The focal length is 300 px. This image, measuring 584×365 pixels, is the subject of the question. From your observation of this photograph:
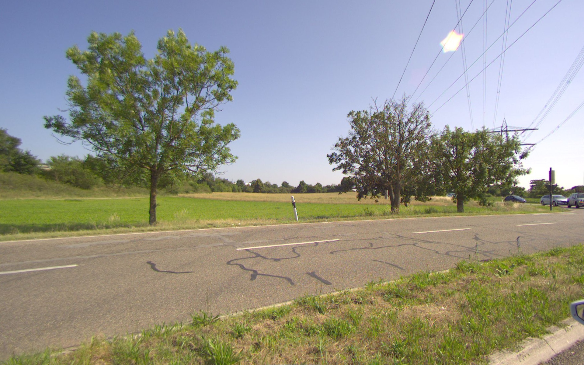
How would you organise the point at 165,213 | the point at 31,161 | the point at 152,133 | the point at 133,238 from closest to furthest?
the point at 133,238
the point at 152,133
the point at 165,213
the point at 31,161

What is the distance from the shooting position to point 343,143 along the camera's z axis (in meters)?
17.3

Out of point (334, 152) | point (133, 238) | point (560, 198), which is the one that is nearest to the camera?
point (133, 238)

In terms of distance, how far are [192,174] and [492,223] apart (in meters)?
11.9

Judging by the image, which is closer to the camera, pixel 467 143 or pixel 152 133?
pixel 152 133

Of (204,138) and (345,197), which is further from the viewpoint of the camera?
(345,197)

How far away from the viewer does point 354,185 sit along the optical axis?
1748 centimetres

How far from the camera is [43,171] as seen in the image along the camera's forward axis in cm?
5256

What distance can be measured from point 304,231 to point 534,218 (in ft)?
38.9

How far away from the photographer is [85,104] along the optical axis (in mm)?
9197

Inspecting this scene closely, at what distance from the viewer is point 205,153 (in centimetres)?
1387

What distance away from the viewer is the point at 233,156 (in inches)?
500

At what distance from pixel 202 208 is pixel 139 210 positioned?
522 centimetres

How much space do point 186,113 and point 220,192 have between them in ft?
188

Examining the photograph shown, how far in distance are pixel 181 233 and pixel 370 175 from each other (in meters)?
13.3

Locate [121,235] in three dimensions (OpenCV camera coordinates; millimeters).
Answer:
(-4693, 1320, 8147)

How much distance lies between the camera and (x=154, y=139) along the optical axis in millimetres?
11635

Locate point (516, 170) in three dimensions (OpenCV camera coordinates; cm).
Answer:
(1513, -92, 2040)

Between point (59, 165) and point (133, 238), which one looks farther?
point (59, 165)

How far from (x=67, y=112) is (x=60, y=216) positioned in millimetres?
10218

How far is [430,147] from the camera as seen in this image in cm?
1956

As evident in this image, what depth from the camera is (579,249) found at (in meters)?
6.32

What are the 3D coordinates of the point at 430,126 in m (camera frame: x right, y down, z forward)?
(7.13, -2.96, 15.71)
